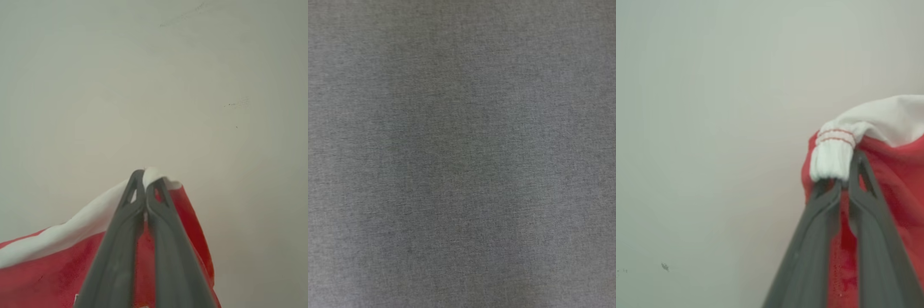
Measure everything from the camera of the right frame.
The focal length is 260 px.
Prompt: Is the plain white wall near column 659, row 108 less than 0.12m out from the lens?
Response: No

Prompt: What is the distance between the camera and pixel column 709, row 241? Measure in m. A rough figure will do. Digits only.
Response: 0.32

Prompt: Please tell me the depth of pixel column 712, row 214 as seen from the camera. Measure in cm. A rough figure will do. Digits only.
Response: 31

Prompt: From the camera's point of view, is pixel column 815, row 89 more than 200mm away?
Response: Yes

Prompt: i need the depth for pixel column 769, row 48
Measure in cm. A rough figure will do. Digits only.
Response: 30

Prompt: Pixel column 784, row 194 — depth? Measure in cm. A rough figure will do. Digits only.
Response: 35

